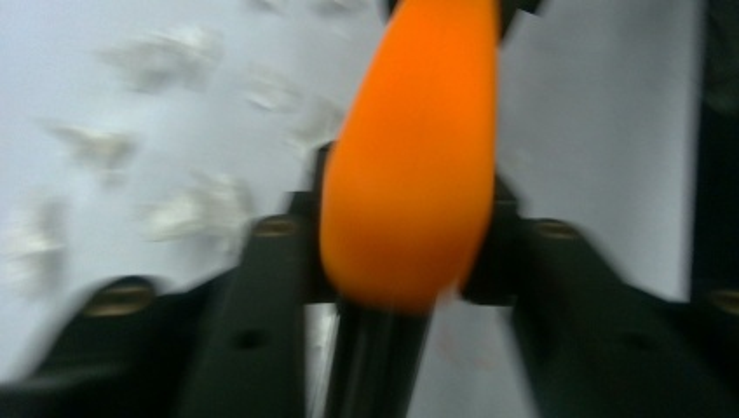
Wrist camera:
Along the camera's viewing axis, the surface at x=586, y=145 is 21.1 centimeters out.
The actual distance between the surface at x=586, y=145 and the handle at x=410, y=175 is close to 18.0 centimeters.
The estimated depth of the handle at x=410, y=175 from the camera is 7.4 centimeters.
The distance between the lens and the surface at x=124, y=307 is 6.4 centimeters.
